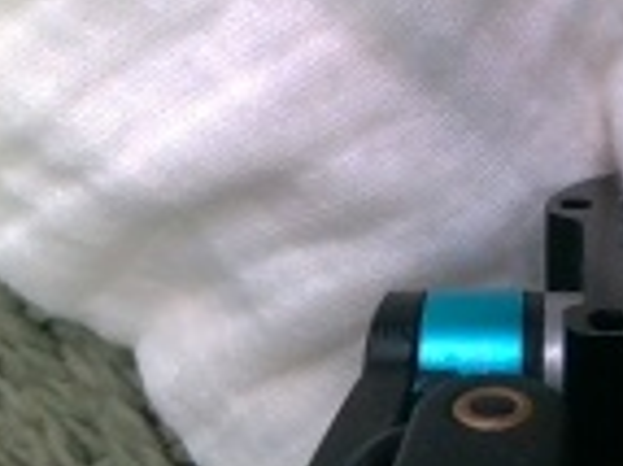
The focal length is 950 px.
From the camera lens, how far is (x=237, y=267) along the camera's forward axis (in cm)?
10.9

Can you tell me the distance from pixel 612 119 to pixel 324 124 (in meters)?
0.037

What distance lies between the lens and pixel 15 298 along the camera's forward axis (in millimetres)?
133

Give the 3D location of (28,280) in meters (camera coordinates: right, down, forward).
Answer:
(-0.034, 0.006, 0.130)

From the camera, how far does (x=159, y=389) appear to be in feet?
0.409

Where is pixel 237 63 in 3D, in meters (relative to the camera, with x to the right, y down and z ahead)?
(-0.008, -0.020, 0.119)

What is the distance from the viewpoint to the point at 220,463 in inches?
4.23

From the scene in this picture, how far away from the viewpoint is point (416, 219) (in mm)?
102

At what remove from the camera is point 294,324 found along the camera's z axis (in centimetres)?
10.3

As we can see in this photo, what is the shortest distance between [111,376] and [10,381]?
0.044 feet

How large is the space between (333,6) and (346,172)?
20mm

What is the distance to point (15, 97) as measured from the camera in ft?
0.408

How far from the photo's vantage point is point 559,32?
0.349ft

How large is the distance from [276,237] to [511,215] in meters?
0.029

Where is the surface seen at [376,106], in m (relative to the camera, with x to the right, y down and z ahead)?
(0.008, -0.015, 0.116)

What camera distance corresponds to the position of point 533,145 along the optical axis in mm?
96
